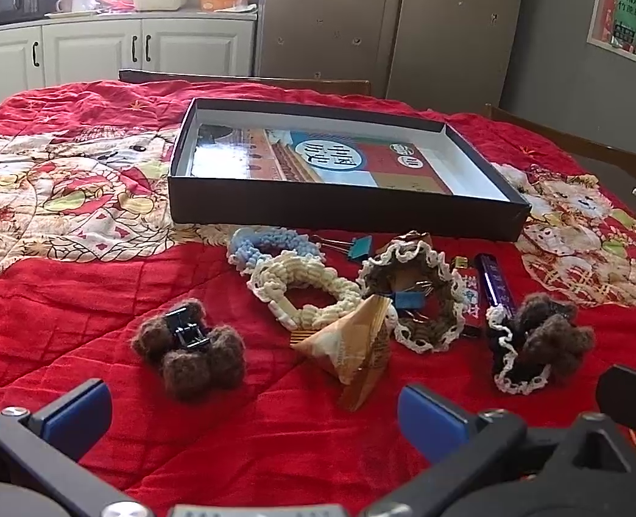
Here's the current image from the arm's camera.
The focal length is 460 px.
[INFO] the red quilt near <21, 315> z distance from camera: 9.4 in
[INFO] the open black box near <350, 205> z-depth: 14.5 in
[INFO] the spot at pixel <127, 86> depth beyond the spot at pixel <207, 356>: 16.0 in
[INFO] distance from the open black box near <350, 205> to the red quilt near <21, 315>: 10.2 in
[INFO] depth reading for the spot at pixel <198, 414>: 8.3 in
